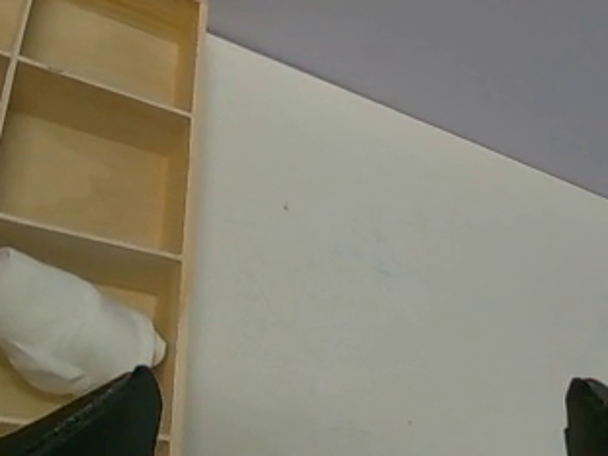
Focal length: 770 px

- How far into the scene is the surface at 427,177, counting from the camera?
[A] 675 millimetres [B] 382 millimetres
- [A]
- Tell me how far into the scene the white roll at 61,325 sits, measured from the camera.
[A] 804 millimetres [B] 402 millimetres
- [B]
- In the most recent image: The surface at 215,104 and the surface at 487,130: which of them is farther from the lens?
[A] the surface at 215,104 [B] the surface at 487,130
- [B]
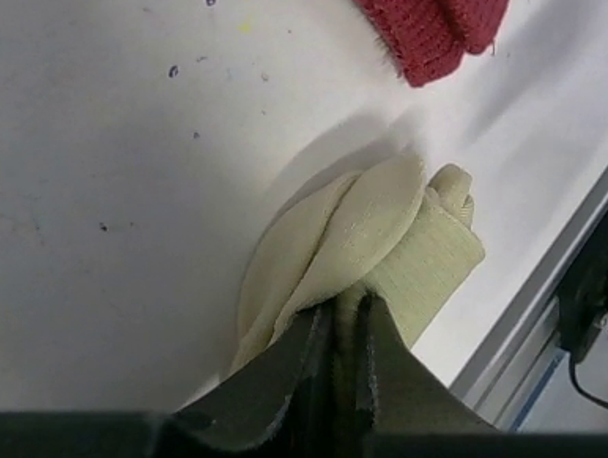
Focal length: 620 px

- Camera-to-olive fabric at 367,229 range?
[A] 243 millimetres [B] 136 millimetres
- [B]
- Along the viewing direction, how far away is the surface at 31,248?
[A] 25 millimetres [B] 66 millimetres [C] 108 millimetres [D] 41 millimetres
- [C]
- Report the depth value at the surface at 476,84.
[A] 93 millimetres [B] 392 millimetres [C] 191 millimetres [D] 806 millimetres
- [C]
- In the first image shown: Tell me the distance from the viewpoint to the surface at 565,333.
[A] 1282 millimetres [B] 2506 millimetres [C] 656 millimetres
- [C]
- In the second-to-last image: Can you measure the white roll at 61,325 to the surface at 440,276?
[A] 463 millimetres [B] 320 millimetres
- [B]
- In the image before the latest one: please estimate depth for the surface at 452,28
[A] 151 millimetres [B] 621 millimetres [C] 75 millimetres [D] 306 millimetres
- [B]
